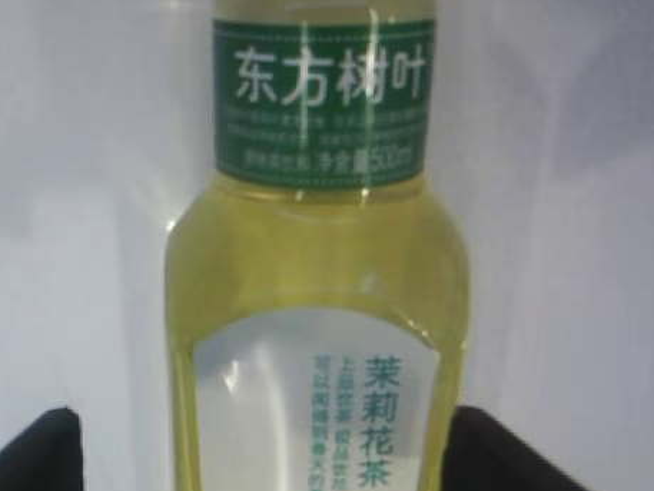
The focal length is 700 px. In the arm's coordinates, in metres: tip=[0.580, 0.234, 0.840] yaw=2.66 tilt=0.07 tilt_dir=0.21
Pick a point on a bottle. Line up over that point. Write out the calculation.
Bottle: at (315, 382)
Spot straight below the gripper: (266, 426)
Gap right in the picture ~ 0.008 m
Gap up in the picture ~ 0.010 m
Picture right, in the arm's axes = (cos(yaw), sin(yaw)) = (cos(2.66), sin(2.66)) = (-0.886, 0.463)
Picture up, in the arm's axes = (-sin(yaw), cos(yaw)) = (-0.463, -0.886)
Move = gap right * picture right + gap up * picture up = 0.008 * (-0.886, 0.463) + 0.010 * (-0.463, -0.886) = (-0.012, -0.005) m
Target = tip + move = (0.580, 0.234) + (-0.012, -0.005) = (0.568, 0.229) m
Length of the move = sqrt((-0.012)**2 + (-0.005)**2) = 0.013 m
Lined up before moving (within 0.02 m)? 0.013 < 0.02, so yes
